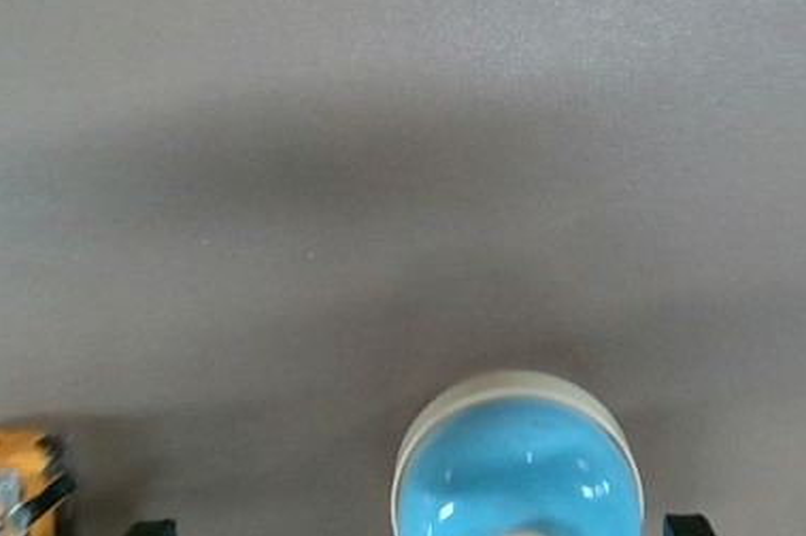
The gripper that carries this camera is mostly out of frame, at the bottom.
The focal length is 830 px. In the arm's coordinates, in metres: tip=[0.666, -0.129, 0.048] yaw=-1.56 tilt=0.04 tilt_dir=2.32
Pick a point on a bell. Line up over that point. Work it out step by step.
Bell: pixel (519, 507)
Going straight down, the gripper lands at: (429, 477)
Offset right in the image ≈ 0.020 m
Offset up in the image ≈ -0.003 m
Image right, in the arm's axes = (cos(yaw), sin(yaw)) = (cos(-1.56), sin(-1.56)) = (0.011, -1.000)
Image up, in the arm's axes = (-sin(yaw), cos(yaw)) = (1.000, 0.011)
Move = offset right × image right + offset up × image up = 0.020 × (0.011, -1.000) + (-0.003) × (1.000, 0.011) = (-0.003, -0.020) m
Target = tip + move = (0.666, -0.129) + (-0.003, -0.020) = (0.663, -0.149) m
Distance to move = √((-0.003)² + (-0.020)²) = 0.02022 m
Lined up to begin with (within 0.02 m)? 0.02022 ≥ 0.02, so no
